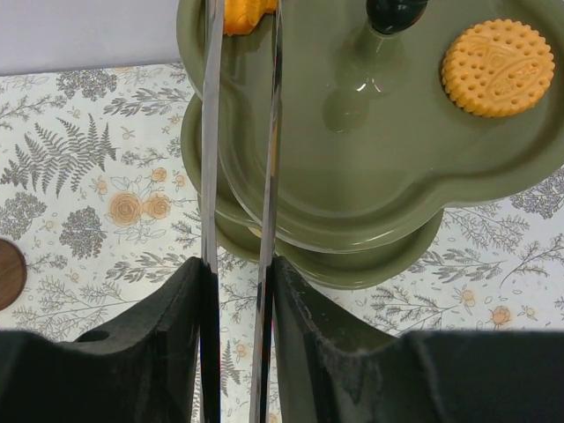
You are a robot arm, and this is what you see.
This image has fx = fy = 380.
<question>Suppose a hand presses on the camera-view left side of the yellow cookie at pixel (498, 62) and shoves it sideways; will the yellow cookie go toward the gripper or away from the gripper? Return JSON.</question>
<answer>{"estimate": "away from the gripper"}</answer>
<question>From the camera's view, which way, left or right, would the yellow cookie need to slide to meet the gripper? Return JSON.</question>
<answer>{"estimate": "left"}</answer>
